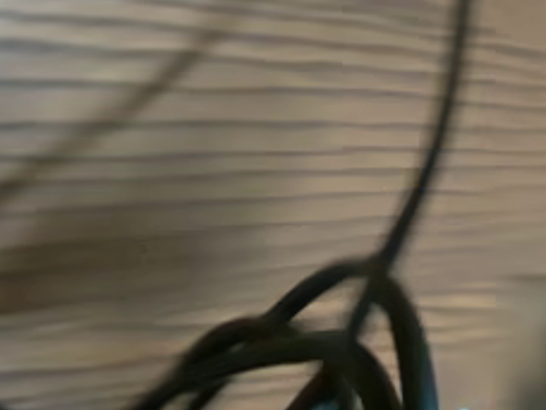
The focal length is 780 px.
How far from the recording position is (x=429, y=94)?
0.308m

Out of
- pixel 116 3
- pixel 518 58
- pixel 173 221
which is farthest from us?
pixel 518 58

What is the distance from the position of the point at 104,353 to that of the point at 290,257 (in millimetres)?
73

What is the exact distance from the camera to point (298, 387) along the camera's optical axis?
299mm

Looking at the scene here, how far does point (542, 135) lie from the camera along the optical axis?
384 mm

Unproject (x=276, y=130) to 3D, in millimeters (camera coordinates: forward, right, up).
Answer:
(256, 2, 24)

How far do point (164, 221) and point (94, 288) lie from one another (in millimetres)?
27

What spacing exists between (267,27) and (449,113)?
110 millimetres

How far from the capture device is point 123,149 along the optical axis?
0.724 feet

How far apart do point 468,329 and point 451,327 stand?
18mm

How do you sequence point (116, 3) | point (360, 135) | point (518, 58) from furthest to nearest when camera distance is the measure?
point (518, 58) → point (360, 135) → point (116, 3)

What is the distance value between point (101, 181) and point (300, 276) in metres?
0.092

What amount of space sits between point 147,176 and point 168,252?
2.6 cm

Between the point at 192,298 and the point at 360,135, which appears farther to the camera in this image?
the point at 360,135

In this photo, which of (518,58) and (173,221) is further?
(518,58)

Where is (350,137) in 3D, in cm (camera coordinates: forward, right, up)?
(28.3, 2.9, 2.4)

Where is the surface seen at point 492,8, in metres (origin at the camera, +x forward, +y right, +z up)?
(0.323, 0.094, 0.085)

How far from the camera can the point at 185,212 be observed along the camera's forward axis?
0.241m

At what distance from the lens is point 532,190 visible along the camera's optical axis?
392mm

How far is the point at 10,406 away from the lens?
219 mm

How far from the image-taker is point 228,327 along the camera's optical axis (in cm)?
26.6

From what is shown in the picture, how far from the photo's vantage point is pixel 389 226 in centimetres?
31.4
